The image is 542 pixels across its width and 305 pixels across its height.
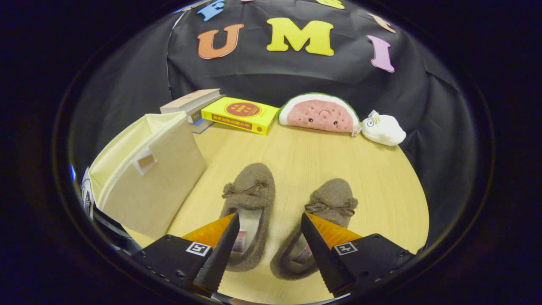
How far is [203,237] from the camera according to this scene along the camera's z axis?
0.081m

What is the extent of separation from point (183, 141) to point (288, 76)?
2.209 ft

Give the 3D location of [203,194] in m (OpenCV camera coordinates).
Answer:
(-0.157, 0.098, 0.257)

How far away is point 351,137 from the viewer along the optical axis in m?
0.478

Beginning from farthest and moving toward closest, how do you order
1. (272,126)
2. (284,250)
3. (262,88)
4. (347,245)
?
(262,88) > (272,126) > (284,250) > (347,245)

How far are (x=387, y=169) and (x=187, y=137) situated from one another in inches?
22.27

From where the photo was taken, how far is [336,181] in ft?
0.714

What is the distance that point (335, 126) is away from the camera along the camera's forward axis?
0.454m

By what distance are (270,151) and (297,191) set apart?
6.42 inches

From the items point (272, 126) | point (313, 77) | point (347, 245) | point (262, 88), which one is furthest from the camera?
point (262, 88)

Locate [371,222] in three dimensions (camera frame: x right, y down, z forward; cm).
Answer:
(20.3, 16.4, 19.6)

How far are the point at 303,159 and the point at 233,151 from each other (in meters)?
0.203

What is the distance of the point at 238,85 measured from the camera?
0.704m

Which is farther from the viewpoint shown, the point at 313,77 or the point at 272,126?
the point at 313,77

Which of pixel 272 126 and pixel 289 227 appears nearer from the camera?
pixel 289 227

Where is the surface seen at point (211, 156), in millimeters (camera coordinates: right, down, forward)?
(-183, 4, 367)

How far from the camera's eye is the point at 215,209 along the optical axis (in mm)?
230

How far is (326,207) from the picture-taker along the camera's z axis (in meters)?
0.178

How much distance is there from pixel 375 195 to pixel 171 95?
133.7cm

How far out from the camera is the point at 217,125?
1.679ft

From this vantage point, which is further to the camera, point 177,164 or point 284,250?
point 177,164

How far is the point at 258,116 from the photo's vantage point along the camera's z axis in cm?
47.6

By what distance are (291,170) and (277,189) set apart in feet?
0.239
